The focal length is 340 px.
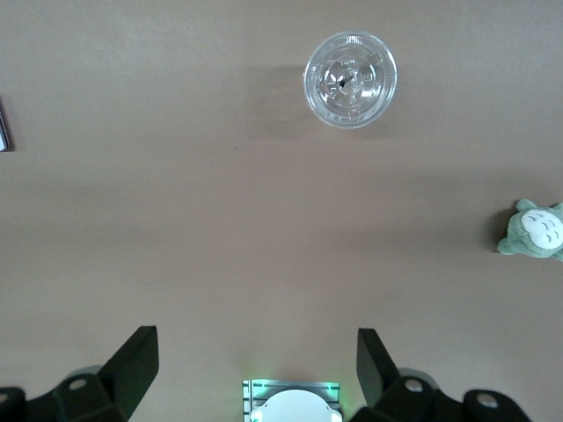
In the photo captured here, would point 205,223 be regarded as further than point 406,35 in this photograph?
Yes

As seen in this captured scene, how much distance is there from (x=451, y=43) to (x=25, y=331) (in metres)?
0.904

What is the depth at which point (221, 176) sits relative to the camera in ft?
1.792

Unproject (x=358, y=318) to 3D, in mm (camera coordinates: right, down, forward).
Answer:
(139, 198, 631)

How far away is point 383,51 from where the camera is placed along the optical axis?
13.85 inches

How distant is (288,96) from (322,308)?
374mm

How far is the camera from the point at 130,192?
0.560m

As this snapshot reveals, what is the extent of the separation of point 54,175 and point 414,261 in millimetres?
621

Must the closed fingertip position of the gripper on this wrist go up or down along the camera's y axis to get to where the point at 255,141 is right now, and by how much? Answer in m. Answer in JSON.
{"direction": "up", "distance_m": 0.170}

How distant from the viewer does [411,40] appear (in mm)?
471

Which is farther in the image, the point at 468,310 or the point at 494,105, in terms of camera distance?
the point at 468,310

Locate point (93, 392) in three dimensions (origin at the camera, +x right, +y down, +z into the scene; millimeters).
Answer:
(-58, 55, 103)

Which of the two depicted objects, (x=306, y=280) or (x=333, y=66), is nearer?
(x=333, y=66)

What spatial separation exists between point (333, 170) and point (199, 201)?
8.85 inches

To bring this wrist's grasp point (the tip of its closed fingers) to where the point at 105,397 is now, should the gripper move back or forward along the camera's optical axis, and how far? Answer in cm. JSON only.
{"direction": "back", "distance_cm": 5.9}

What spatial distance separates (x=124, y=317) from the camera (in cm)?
64.7

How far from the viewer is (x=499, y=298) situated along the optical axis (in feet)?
1.990

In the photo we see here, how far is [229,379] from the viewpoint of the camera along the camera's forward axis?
2.265ft

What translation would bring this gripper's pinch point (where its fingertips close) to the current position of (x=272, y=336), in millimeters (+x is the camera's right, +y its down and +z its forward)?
(-11, 178, 486)

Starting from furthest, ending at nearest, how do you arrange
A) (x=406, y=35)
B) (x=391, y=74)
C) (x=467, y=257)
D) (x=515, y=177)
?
1. (x=467, y=257)
2. (x=515, y=177)
3. (x=406, y=35)
4. (x=391, y=74)

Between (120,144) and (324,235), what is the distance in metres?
0.360

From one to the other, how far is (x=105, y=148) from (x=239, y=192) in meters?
0.223

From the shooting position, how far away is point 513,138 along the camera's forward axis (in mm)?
512

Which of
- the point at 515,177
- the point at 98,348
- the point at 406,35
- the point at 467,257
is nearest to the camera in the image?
the point at 406,35

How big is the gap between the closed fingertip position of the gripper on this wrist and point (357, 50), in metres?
0.309

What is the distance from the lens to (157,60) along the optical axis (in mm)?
490

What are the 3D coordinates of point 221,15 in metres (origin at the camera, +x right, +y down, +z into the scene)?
(-0.087, -0.273, 0.468)
